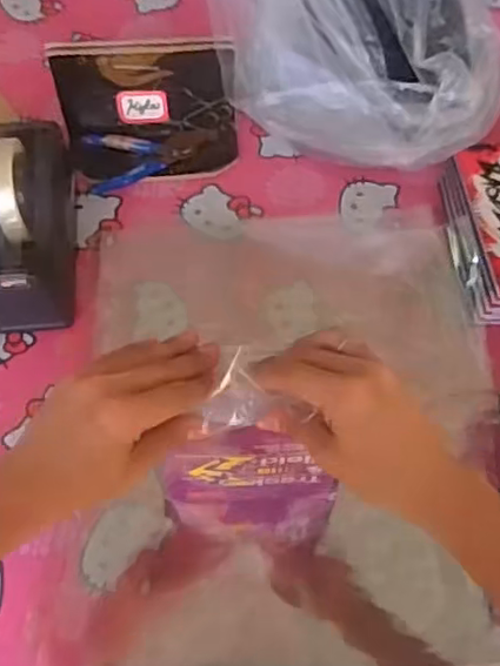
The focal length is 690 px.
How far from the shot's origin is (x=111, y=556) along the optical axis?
1.970 feet

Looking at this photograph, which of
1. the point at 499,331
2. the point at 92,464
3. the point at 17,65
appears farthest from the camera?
the point at 17,65

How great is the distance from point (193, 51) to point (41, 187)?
22.7 centimetres

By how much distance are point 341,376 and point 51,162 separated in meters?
0.440

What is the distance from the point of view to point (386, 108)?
0.720 metres

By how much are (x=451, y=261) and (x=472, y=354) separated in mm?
104

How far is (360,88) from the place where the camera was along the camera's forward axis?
28.37 inches

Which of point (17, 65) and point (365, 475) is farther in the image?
point (17, 65)

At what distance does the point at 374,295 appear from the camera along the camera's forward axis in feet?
2.811

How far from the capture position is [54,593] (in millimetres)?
588

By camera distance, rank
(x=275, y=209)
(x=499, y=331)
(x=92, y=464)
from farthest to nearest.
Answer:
(x=275, y=209) → (x=499, y=331) → (x=92, y=464)

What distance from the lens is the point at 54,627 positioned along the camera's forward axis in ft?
1.882

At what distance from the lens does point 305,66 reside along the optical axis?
743 mm

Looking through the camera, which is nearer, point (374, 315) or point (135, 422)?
point (135, 422)

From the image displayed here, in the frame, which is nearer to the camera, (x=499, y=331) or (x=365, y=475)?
(x=365, y=475)

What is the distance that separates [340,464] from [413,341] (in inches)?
16.84

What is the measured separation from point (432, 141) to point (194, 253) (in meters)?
0.276

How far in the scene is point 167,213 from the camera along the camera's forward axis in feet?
2.625

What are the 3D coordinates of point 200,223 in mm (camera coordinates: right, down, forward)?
(-55, -122, 790)

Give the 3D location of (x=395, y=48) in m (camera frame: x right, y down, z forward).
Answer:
(0.152, -0.295, 0.741)

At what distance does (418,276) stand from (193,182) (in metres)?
0.283

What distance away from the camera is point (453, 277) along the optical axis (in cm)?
74.2

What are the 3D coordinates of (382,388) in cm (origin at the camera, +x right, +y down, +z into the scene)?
(7.6, 3.2, 39.4)
